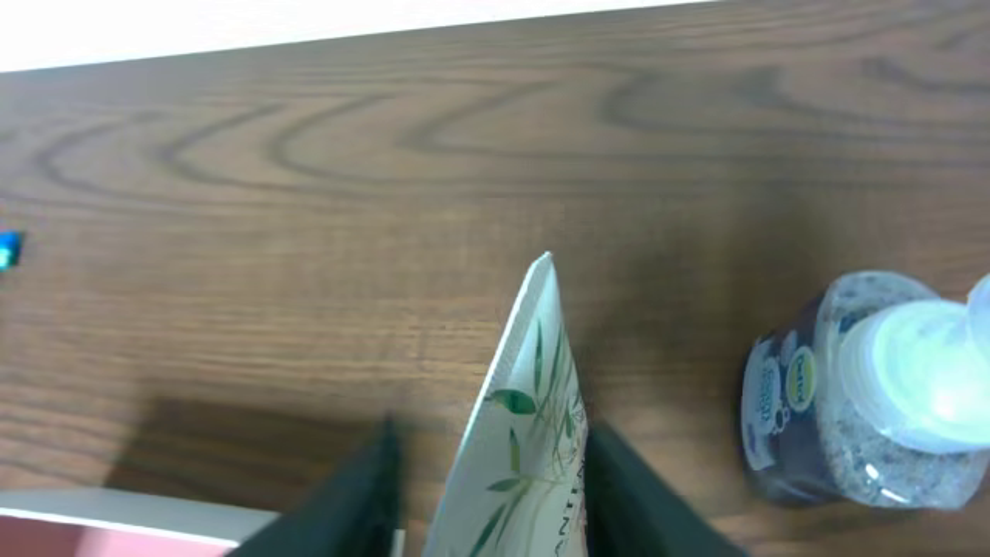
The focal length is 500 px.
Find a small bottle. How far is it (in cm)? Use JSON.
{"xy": [863, 409], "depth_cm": 14.7}
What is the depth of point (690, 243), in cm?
29.1
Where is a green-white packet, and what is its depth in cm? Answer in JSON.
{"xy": [511, 512], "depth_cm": 8.3}
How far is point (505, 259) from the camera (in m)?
0.30
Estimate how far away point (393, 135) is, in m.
0.35
